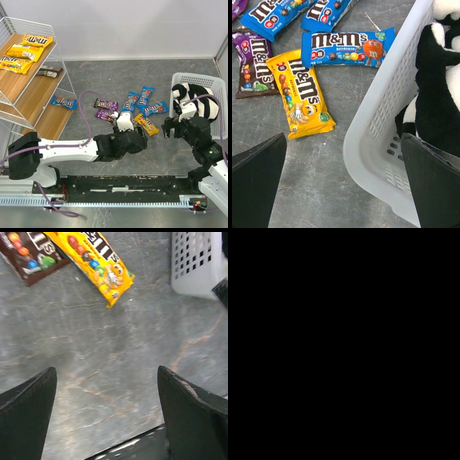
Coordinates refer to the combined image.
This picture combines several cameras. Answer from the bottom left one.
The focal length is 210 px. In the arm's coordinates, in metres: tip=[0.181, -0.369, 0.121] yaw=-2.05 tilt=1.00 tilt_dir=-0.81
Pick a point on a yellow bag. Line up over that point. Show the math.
Yellow bag: at (91, 260)
Going straight down, the gripper lands at: (66, 365)
Offset right in the picture ≈ 0.020 m
Offset up in the picture ≈ 0.117 m
Picture right, in the arm's axes = (cos(yaw), sin(yaw)) = (cos(-2.05), sin(-2.05)) = (-0.461, -0.887)
Picture up, in the arm's axes = (-sin(yaw), cos(yaw)) = (0.887, -0.461)
Move = offset right · picture right + offset up · picture up = 0.020 · (-0.461, -0.887) + 0.117 · (0.887, -0.461) = (0.095, -0.072) m
Goal = tip + move = (0.181, -0.369) + (0.095, -0.072) = (0.276, -0.441) m
Distance to move = √(0.095² + (-0.072)²) = 0.119 m
Already lined up (within 0.02 m)? 0.119 ≥ 0.02, so no
